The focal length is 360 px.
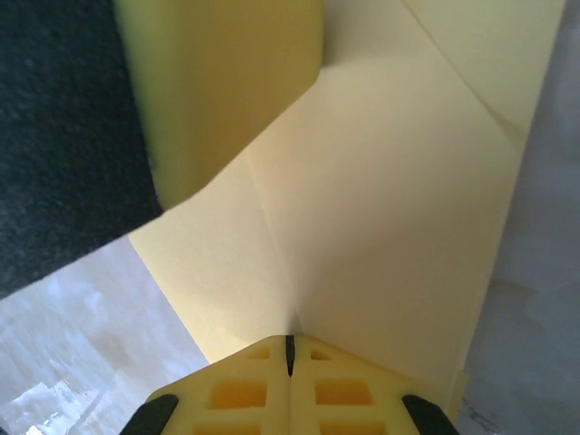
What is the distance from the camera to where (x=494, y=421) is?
2.85 inches

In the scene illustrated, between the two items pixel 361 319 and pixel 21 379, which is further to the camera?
pixel 21 379

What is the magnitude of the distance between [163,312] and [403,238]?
8.7cm

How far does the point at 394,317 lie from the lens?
0.244 feet

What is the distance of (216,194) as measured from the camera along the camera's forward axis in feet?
0.294

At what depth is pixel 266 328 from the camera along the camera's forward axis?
93 millimetres

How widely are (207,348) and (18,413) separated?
0.754 ft

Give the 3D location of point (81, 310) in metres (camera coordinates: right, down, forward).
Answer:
(-0.089, 0.038, 0.150)

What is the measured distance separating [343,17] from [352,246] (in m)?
0.042

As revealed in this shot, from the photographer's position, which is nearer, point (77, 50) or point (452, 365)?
point (77, 50)

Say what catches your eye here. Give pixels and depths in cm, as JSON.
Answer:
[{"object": "paper", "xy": [390, 208], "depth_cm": 6.7}]

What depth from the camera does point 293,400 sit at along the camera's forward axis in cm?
6.2

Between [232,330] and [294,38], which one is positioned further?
[232,330]

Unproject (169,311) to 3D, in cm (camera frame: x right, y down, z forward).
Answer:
(-4.0, 3.0, 11.8)

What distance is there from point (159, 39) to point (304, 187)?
4.5 centimetres

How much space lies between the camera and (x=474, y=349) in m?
0.070

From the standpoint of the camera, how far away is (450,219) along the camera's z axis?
6.3 cm

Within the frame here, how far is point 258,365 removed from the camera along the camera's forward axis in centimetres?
7.4
